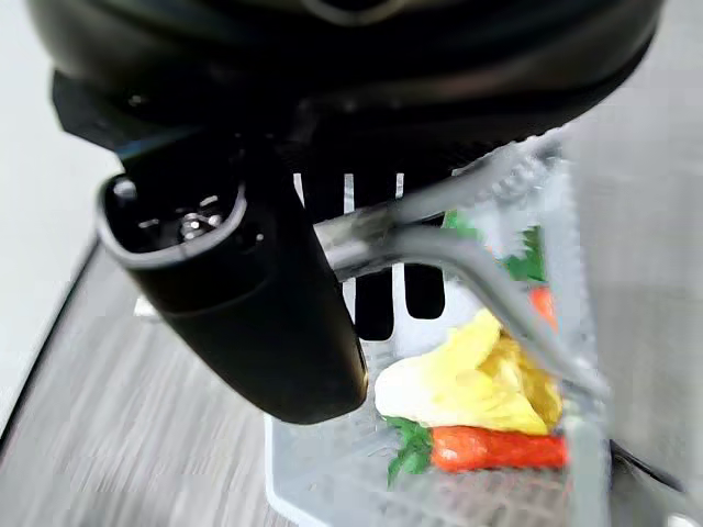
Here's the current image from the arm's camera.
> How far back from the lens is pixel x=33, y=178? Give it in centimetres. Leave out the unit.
149.9
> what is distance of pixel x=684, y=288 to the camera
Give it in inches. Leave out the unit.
18.8
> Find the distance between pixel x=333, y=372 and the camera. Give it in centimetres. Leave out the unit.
7.9
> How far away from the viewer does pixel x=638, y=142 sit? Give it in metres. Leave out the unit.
0.581
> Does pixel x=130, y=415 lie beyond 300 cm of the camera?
no
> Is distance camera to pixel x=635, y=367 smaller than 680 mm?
yes
